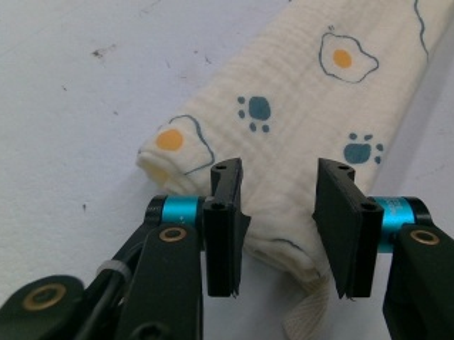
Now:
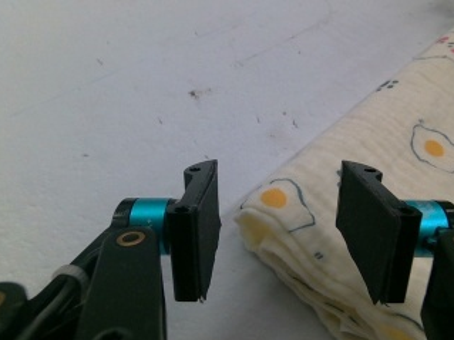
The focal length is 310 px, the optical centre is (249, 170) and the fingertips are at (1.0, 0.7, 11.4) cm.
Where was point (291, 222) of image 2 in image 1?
[188, 164]
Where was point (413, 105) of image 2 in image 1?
[323, 12]
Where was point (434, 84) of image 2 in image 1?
out of view
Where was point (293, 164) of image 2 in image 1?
[194, 97]
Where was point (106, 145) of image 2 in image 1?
[10, 125]
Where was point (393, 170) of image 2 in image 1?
[299, 86]
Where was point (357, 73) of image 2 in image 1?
out of view
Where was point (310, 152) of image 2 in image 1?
[212, 82]
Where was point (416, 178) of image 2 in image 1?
[321, 95]
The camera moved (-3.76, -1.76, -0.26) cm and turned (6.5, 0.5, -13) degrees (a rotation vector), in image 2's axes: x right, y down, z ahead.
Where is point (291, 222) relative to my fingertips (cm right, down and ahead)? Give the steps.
In image 1: (188, 164)
Lens distortion: small
Without the rotation = (188, 164) rotated by (-6.5, -0.5, 13) degrees = (184, 185)
Shift in x = 184 − 291 = -107 px
Pixels from centre = 184 − 249 = -65 px
Depth = (focal length × move right − pixels from centre × move ahead) ÷ shift = (310 × (-3.76) − (-65) × (-0.26)) ÷ (-107) = (-1165.6 − 16.9) ÷ (-107) = -1182.5 ÷ (-107) = 11.1 cm
Right of the camera = (x − centre x) × depth ÷ focal length = (291 − 249) × 11.1 ÷ 310 = 1.5 cm
Down from the camera = (y − centre y) × depth ÷ focal length = (222 − 170) × 11.1 ÷ 310 = 1.9 cm
From the fingertips = (right, down, depth) − fingertips = (1.5, 1.9, 11.1) − (1.0, 0.7, 11.4) = (0.5, 1.2, -0.3) cm
Is that point where the fingertips would close? yes
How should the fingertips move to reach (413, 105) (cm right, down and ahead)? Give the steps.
In image 1: (323, 12)
Lens distortion: small
Without the rotation = (323, 12) rotated by (-6.5, -0.5, 13) degrees = (345, 73)
Shift in x = 345 − 413 = -68 px
Pixels from centre = 345 − 249 = 96 px
Depth = (focal length × move right − pixels from centre × move ahead) ÷ shift = (310 × (-3.76) − 96 × (-0.26)) ÷ (-68) = (-1165.6 − (-24.96)) ÷ (-68) = -1140.64 ÷ (-68) = 16.8 cm
Right of the camera = (x − centre x) × depth ÷ focal length = (413 − 249) × 16.8 ÷ 310 = 8.9 cm
Down from the camera = (y − centre y) × depth ÷ focal length = (105 − 170) × 16.8 ÷ 310 = -3.5 cm
From the fingertips = (right, down, depth) − fingertips = (8.9, -3.5, 16.8) − (1.0, 0.7, 11.4) = (7.9, -4.2, 5.4) cm
Is that point where the fingertips would close? no
